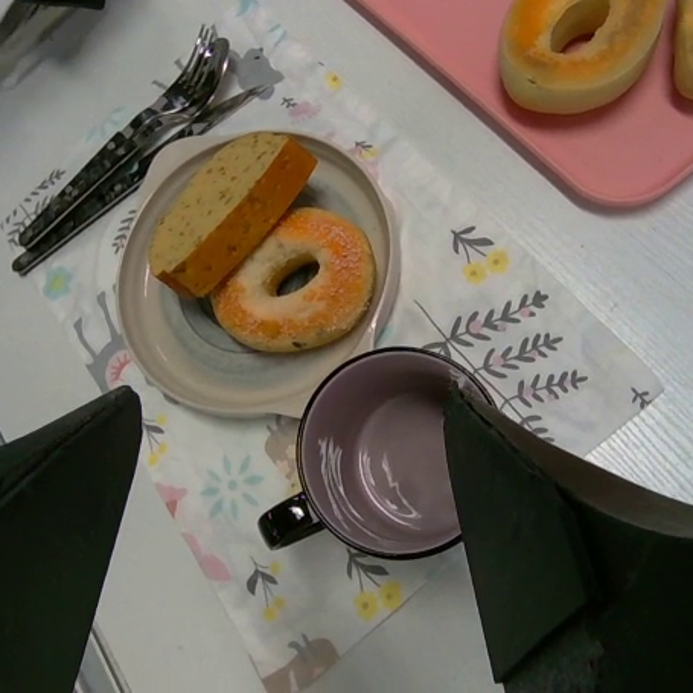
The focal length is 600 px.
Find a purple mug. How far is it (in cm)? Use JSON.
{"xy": [378, 456], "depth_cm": 31.9}
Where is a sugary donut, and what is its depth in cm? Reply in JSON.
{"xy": [294, 277], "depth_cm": 35.4}
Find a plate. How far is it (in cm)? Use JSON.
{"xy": [172, 361], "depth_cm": 38.3}
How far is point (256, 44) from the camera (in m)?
0.436
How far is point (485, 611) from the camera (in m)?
0.117
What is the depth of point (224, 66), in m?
0.431
